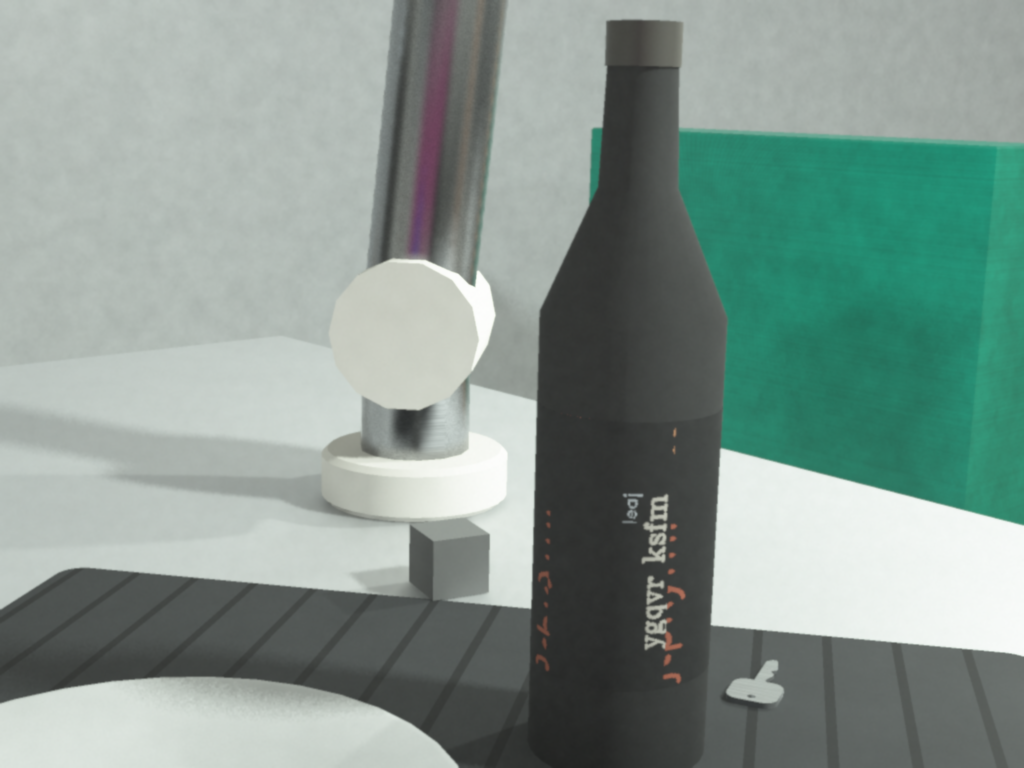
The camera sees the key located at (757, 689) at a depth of 66 cm.
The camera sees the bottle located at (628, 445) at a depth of 54 cm.
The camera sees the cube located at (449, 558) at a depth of 77 cm.
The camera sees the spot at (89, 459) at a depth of 105 cm.
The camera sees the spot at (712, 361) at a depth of 55 cm.
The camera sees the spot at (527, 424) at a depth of 119 cm.
